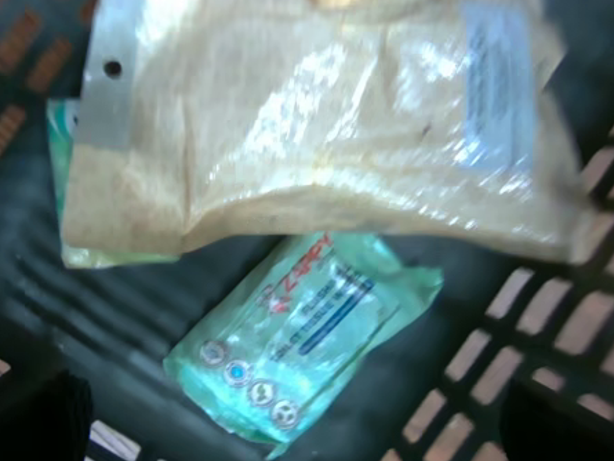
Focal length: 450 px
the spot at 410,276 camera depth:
8.7 in
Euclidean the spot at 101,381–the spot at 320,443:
4.5 in
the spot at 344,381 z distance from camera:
8.4 in
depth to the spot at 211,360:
8.2 in
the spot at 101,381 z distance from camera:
8.5 in
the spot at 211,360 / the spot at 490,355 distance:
5.1 in
